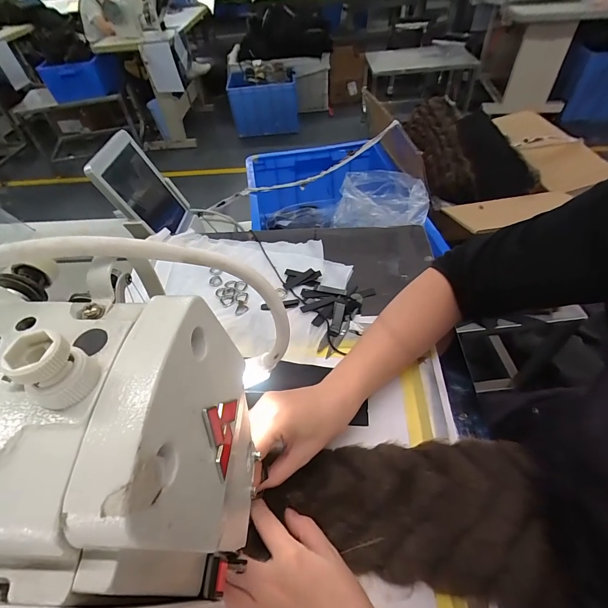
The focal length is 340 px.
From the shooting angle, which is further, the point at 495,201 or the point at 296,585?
the point at 495,201

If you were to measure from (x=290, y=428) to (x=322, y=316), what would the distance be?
190mm

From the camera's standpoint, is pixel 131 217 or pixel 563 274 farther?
pixel 131 217

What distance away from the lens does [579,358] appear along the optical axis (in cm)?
94.0

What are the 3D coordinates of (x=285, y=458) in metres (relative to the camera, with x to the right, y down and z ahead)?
(-0.016, 0.135, 0.301)

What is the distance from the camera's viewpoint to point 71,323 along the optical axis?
13.4 centimetres

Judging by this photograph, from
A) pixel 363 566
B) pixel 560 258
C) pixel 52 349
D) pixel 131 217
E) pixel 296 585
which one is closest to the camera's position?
pixel 52 349

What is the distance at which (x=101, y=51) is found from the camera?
214.3 cm

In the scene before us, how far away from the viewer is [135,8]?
2.13 m

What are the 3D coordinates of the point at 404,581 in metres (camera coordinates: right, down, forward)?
(0.079, 0.220, 0.272)

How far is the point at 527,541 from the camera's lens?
27.9 cm

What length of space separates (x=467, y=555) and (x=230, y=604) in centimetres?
18.3

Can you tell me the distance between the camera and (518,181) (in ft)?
2.46

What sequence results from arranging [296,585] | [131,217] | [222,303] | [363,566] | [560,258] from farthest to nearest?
[131,217] > [222,303] > [560,258] > [363,566] > [296,585]

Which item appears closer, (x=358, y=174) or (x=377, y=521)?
(x=377, y=521)

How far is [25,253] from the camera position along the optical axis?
0.14 meters

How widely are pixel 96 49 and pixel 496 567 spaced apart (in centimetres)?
298.6

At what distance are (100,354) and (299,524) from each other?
246mm

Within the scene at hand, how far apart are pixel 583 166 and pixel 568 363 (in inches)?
20.28

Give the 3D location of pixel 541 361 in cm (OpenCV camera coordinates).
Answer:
(67.2, 16.2, 97.1)

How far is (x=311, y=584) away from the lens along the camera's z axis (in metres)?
0.23

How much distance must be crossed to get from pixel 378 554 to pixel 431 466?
0.09 metres

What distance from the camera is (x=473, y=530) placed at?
0.920 ft
